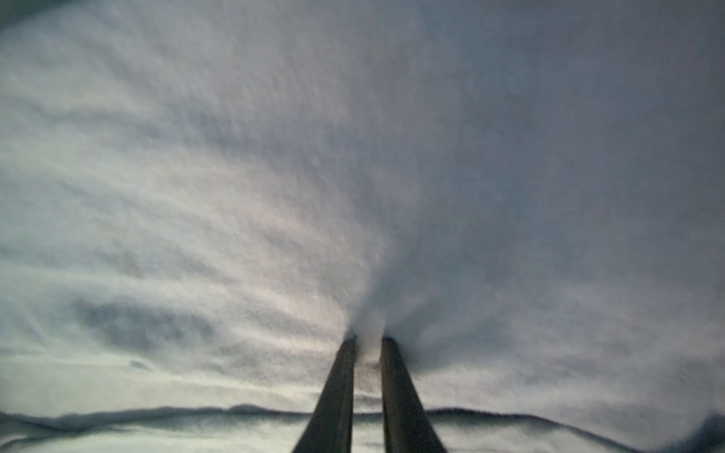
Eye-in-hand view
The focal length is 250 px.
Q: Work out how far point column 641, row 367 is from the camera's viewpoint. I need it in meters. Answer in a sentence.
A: Relative to the camera, point column 641, row 367 sits at a depth of 0.083 m.
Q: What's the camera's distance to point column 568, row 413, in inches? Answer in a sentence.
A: From the lens, point column 568, row 413 is about 3.8 in away.
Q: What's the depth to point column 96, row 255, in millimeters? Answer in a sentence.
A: The distance from the camera to point column 96, row 255 is 86 mm.
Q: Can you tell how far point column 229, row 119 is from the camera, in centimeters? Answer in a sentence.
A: Seen from the camera, point column 229, row 119 lies at a depth of 6.6 cm.
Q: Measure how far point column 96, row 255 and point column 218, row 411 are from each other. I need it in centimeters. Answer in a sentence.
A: Measured point to point, point column 96, row 255 and point column 218, row 411 are 9.2 cm apart.
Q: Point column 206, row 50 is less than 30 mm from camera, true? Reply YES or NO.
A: NO
